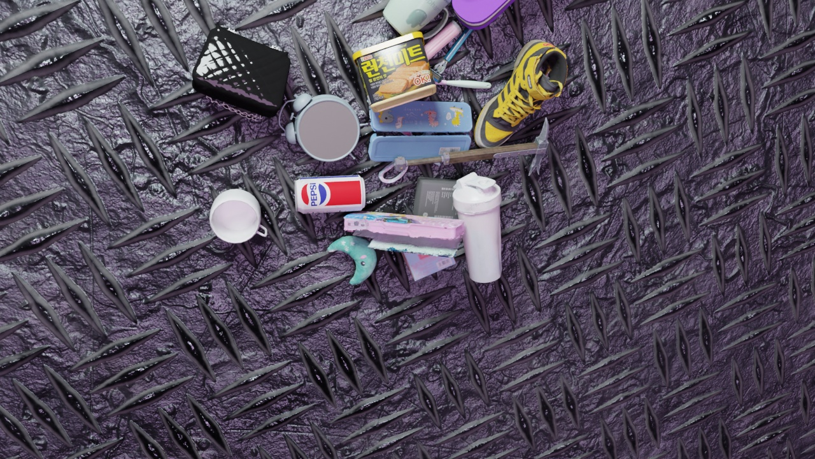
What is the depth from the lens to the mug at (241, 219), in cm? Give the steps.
Edge pixels: (210, 226), (265, 227)
True span across the line of sight ≈ 10.6 cm
Span in the image = √((265 − 210)² + (227 − 226)²) = 55 px
Focal length ≈ 580 px
Depth = focal length × true span ÷ span in the image = 580 × 10.6 ÷ 55 = 111.8 cm
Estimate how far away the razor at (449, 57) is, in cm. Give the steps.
Edge pixels: (466, 28), (433, 81)
True span across the line of sight ≈ 11.9 cm
Span in the image = √((466 − 433)² + (81 − 28)²) = 62 px
Depth = focal length × true span ÷ span in the image = 580 × 11.9 ÷ 62 = 111.3 cm
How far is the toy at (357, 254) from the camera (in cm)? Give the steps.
Edge pixels: (341, 237), (369, 277)
True span across the line of sight ≈ 10.1 cm
Span in the image = √((369 − 341)² + (277 − 237)²) = 49 px
Depth = focal length × true span ÷ span in the image = 580 × 10.1 ÷ 49 = 119.6 cm
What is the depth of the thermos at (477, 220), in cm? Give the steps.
Edge pixels: (477, 174), (477, 282)
True span across the line of sight ≈ 21.9 cm
Span in the image = 282 − 174 = 108 px
Depth = focal length × true span ÷ span in the image = 580 × 21.9 ÷ 108 = 117.6 cm
